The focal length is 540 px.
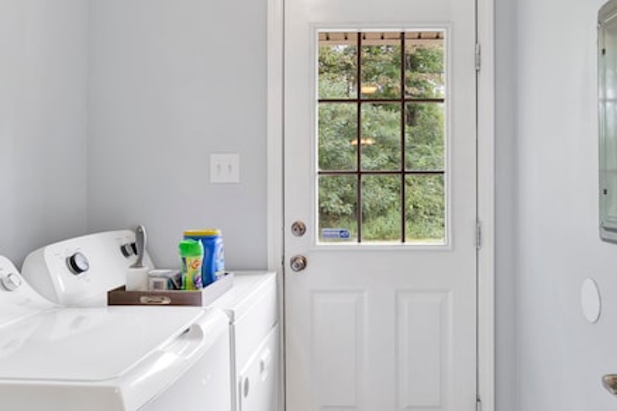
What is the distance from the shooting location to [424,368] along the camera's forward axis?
211 centimetres

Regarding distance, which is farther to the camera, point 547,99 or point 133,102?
point 133,102

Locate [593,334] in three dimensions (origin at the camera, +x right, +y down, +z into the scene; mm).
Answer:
(759, 344, 1379)

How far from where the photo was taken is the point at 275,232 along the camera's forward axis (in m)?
2.14

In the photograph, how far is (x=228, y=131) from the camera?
215 cm

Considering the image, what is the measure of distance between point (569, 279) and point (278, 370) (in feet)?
3.77

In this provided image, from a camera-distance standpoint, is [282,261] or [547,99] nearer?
[547,99]

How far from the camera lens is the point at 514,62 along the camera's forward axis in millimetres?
1985

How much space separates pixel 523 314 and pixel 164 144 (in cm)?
154

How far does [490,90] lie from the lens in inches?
78.8

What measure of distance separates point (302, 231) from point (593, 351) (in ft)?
3.66

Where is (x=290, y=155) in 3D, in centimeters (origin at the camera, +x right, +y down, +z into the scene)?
(-7, -20, 212)

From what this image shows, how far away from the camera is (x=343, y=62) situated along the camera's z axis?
2.08 m

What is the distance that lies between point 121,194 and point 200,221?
333 millimetres

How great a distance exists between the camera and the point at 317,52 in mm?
2093

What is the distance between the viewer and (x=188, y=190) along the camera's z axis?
2180 millimetres

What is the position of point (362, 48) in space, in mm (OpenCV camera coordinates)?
(215, -621, 2072)

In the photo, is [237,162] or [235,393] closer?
[235,393]

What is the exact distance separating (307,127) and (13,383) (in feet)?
4.49

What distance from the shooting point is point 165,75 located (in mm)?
2167

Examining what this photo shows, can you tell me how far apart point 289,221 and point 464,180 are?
2.32 ft
